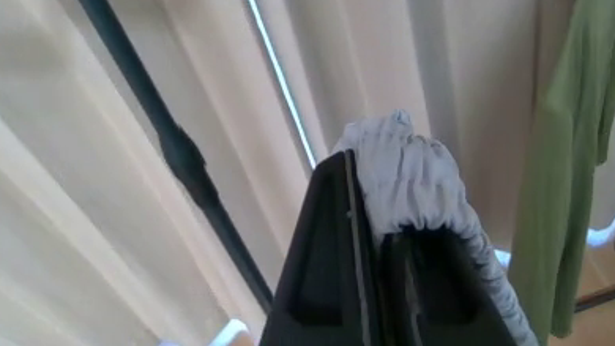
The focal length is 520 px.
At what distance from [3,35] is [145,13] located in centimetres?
15.5

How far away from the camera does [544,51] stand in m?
0.81

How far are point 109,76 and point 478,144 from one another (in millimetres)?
635

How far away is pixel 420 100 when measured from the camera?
827mm

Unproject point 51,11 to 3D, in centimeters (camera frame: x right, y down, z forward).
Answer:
(-28.3, -17.8, 58.0)

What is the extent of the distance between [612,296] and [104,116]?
107.3 centimetres

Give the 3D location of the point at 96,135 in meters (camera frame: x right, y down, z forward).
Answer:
(-0.285, -0.051, 0.706)

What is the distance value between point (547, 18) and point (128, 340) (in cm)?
103.7

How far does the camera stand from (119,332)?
43.44 inches

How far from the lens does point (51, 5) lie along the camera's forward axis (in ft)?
1.89

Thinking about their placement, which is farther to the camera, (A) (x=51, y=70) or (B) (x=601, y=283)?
(B) (x=601, y=283)

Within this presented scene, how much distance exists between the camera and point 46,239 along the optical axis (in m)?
0.84

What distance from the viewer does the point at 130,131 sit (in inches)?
27.95

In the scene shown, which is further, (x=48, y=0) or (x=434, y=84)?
(x=434, y=84)

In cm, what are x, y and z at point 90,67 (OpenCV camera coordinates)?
(-26.2, -12.8, 63.4)

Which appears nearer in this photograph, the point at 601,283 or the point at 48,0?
the point at 48,0

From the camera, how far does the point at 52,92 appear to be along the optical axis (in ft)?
2.12

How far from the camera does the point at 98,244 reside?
34.58 inches

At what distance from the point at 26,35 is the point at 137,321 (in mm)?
698

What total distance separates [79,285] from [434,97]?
718 millimetres

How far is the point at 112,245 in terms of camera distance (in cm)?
88.9
